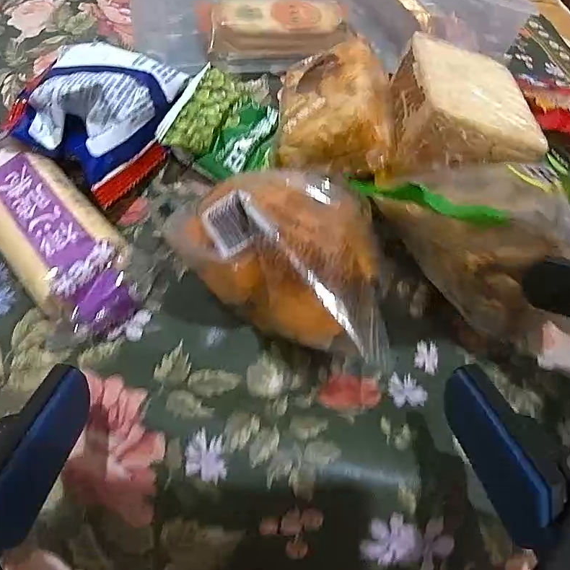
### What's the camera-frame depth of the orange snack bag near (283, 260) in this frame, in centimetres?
13.6

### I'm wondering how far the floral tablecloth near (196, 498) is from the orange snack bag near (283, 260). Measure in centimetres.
8.0

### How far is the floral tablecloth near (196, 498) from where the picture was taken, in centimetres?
12.1

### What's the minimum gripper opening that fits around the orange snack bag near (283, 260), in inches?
2.7

